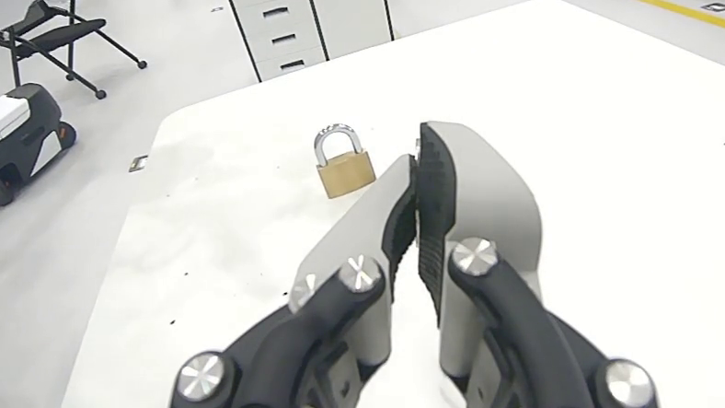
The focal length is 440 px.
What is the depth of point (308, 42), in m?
1.936
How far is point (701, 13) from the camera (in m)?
2.373
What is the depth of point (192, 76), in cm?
263.0
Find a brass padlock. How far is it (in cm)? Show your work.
Location: (347, 173)
Edge pixels: (318, 167), (362, 150)
Size in the image = sqrt((362 - 318)**2 + (167 - 150)**2) = 47 px
Real size ~ 4.1 cm
Distance = focal length * real size / size in the image = 440 * 4.1 / 47 = 38.4 cm
